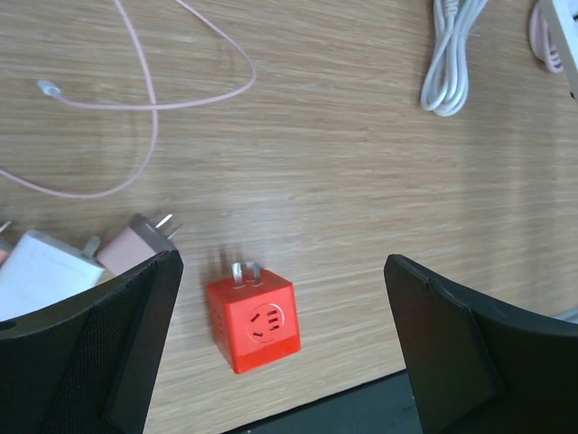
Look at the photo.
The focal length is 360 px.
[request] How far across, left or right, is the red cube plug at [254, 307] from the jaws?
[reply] Close to 0.9 inches left.
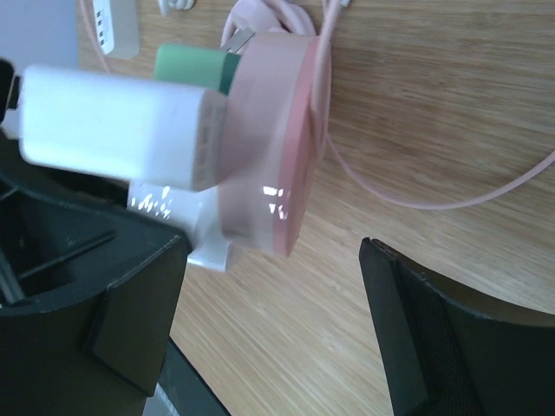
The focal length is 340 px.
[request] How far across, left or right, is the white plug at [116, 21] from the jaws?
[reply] Close to 7.1 inches left.
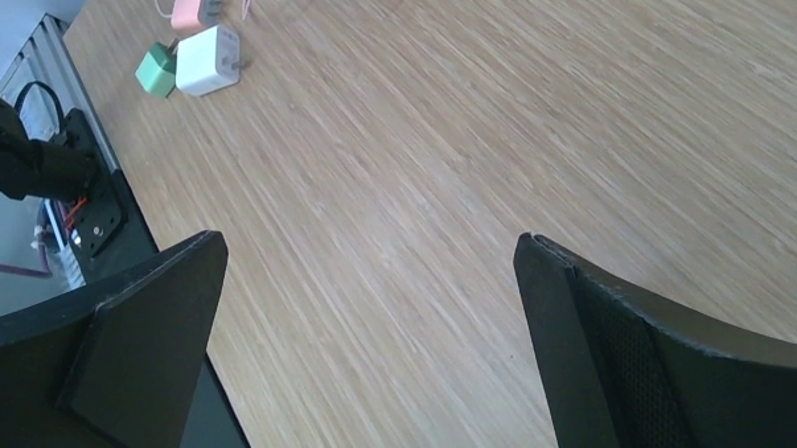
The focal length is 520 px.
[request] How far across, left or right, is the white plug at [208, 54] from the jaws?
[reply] Close to 6.3 inches left.
